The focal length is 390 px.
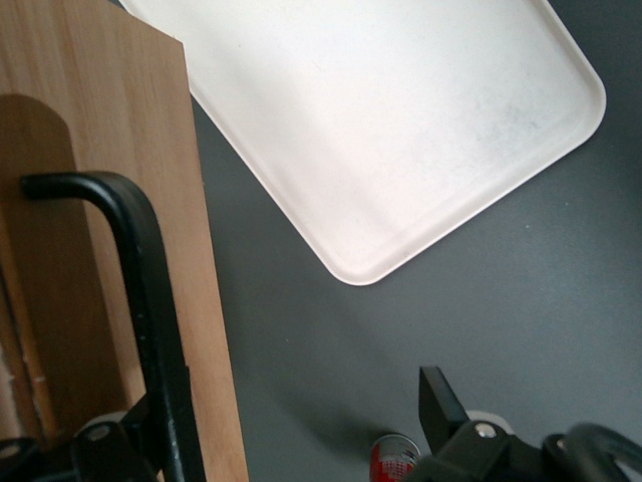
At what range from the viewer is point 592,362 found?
14.14 inches

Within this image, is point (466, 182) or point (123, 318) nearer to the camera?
point (123, 318)

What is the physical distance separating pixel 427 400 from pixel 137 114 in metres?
0.15

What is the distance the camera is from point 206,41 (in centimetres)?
34.7

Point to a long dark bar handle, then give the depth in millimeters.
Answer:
(151,302), 104 millimeters

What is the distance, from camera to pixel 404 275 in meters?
0.37

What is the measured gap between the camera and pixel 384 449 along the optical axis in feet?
1.31

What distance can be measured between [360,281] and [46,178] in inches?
11.75

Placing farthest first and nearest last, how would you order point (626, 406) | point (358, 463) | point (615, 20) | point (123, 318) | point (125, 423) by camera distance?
point (358, 463), point (626, 406), point (615, 20), point (123, 318), point (125, 423)

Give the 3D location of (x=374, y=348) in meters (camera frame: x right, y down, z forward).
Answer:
(0.050, 0.110, 0.395)

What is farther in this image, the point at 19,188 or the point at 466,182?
the point at 466,182

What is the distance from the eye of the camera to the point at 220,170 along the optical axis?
0.38m

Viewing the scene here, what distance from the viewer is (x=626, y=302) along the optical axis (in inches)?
13.43

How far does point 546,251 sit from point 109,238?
34.2 centimetres

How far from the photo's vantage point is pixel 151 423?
0.11 m

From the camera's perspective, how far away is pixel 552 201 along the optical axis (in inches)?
13.05

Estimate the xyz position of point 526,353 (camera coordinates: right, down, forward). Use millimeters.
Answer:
(192, 108, 369)

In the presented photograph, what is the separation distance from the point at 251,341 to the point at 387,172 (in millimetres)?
230
